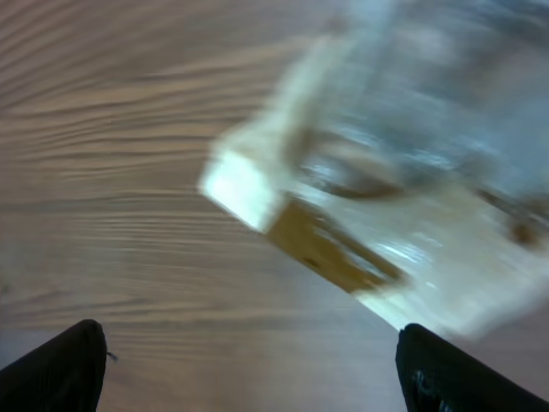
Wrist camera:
How far does the spot at x=233, y=34 lie from the point of view of this shot?
approx. 18 cm
How far off is the spot at x=268, y=372 from whoever took this picture?
approx. 29 cm
distance from the spot at x=475, y=173 to the spot at x=247, y=33?
approx. 12 cm
